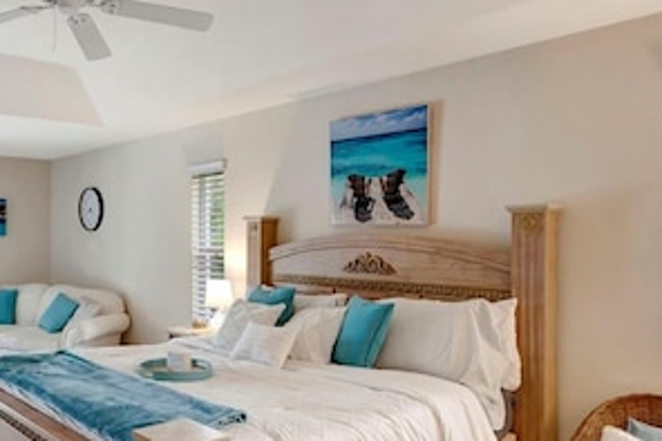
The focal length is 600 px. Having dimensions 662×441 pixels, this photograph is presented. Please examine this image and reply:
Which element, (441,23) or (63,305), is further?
(63,305)

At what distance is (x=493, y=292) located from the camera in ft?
11.8

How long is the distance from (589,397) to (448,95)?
5.98 feet

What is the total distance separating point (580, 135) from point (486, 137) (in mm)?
476

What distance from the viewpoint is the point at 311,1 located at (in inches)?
130

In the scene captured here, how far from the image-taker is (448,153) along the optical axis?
3891 millimetres

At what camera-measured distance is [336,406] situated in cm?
259

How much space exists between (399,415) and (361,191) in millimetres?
1883

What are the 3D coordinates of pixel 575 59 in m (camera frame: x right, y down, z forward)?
(1.18, -0.82, 3.49)

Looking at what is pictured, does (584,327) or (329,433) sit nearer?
(329,433)

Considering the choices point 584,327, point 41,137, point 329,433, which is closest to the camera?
point 329,433

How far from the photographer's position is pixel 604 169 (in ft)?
11.1

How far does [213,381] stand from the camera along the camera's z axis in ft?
9.50

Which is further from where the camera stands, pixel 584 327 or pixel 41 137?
pixel 41 137

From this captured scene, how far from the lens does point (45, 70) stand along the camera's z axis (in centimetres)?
442

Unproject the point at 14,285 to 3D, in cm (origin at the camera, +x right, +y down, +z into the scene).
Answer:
(-385, 79, 656)

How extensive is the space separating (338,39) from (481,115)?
95 cm

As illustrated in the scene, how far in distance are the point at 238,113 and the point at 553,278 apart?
2659 mm

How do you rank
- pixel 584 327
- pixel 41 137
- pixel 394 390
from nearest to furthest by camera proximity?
pixel 394 390, pixel 584 327, pixel 41 137

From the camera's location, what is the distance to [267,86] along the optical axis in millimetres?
4117

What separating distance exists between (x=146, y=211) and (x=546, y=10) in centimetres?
394

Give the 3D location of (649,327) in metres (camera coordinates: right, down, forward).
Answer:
(1.43, 0.52, 3.27)

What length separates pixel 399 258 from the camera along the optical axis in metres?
3.94
